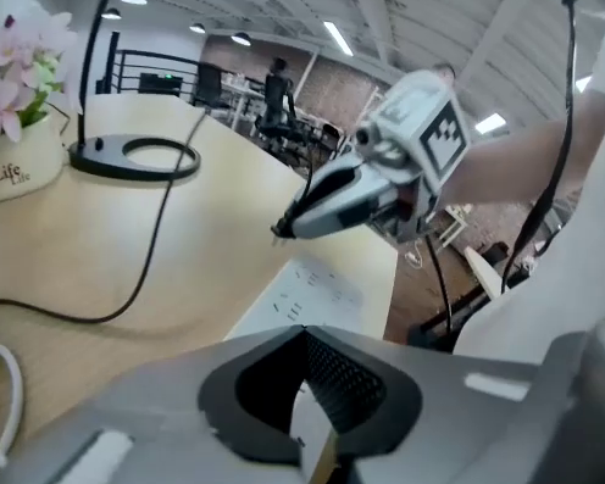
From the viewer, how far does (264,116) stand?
71.97 inches

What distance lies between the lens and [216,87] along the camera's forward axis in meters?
1.81

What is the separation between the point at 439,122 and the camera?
4.28 inches

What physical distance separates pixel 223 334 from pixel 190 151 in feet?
1.03

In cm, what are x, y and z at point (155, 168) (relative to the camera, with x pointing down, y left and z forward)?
(-10.0, 20.2, 20.0)

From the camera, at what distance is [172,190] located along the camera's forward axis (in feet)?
0.68

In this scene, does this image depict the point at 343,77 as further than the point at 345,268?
Yes

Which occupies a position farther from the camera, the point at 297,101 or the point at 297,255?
the point at 297,101

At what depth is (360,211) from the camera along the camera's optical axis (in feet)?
0.53

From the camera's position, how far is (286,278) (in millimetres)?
166

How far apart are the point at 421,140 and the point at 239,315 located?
0.668 feet

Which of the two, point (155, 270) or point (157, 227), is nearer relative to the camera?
point (155, 270)

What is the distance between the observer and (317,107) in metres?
3.89

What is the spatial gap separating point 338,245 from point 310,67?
533.4 cm

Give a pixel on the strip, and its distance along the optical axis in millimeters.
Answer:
(310, 283), 175 millimeters

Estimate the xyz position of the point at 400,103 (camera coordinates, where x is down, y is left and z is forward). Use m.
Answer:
(-0.125, -0.091, 0.131)

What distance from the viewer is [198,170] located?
0.27m

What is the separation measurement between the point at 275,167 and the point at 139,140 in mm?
285
